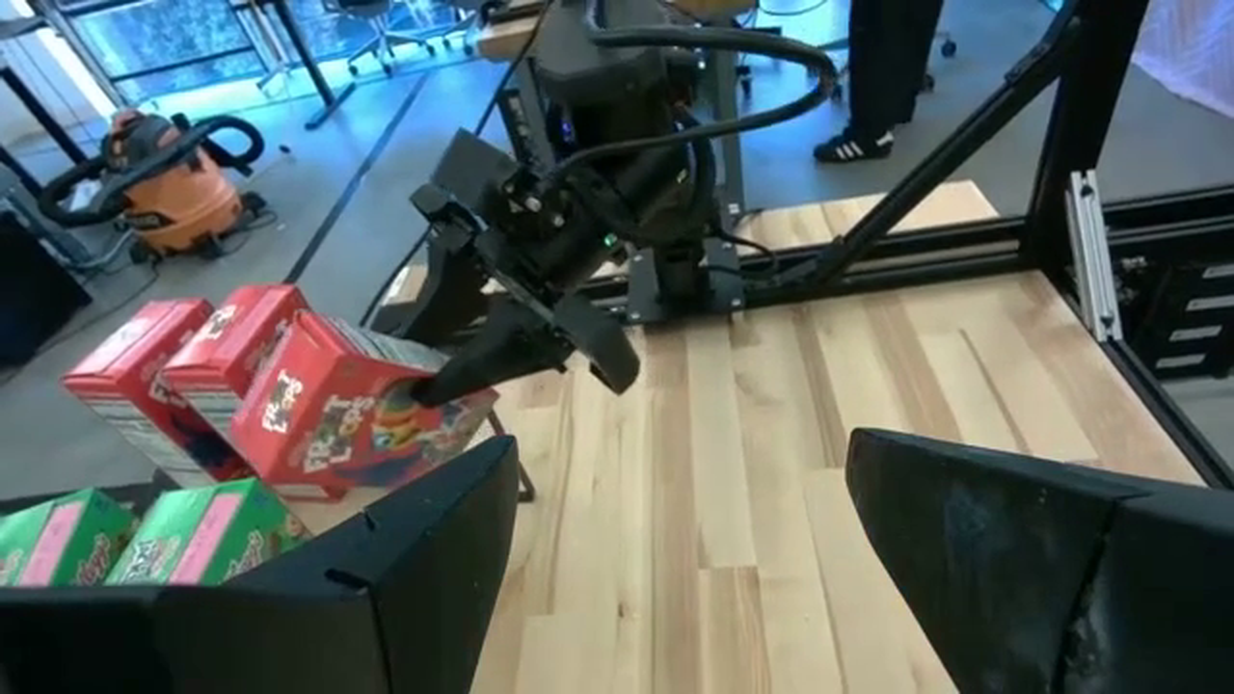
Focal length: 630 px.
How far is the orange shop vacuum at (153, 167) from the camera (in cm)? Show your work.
Physical span: about 71.5 cm
Opposite edges: (148, 262), (157, 115)
Apparent span = sqrt((157 - 148)^2 + (262 - 115)^2) = 147 px
Depth = focal length * physical span / apparent span = 630 * 71.5 / 147 = 306.4 cm
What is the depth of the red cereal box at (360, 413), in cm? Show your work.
Physical span: about 8.6 cm
Opposite edges: (316, 485), (406, 341)
Apparent span = sqrt((406 - 316)^2 + (485 - 341)^2) = 170 px
Depth = focal length * physical span / apparent span = 630 * 8.6 / 170 = 31.9 cm
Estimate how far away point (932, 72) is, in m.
3.008
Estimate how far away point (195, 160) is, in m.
3.021
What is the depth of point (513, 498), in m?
0.106
